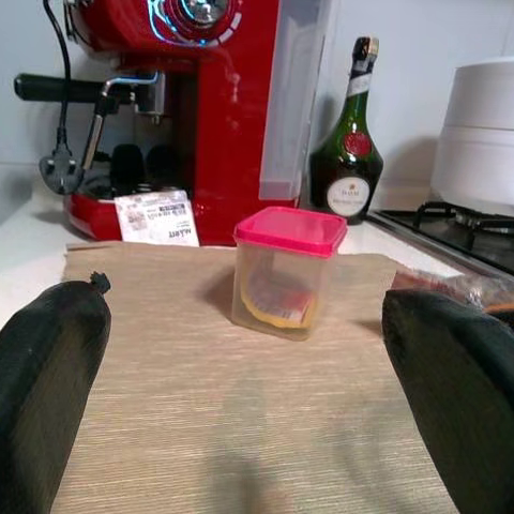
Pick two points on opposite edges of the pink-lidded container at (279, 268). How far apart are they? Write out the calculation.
True size ≈ 5.7 cm
Opposite edges: (235, 260), (329, 278)
Size in pixels = √((329 - 235)² + (278 - 260)²) = 96 px
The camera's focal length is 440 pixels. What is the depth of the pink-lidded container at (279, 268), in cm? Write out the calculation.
Depth = focal length × true size / size in pixels = 440 × 5.7 / 96 = 26.1 cm
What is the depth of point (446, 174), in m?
0.538
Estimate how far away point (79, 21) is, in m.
0.401
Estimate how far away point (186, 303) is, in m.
0.306
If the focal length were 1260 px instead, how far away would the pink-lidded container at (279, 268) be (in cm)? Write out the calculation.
Depth = focal length × true size / size in pixels = 1260 × 5.7 / 96 = 74.8 cm
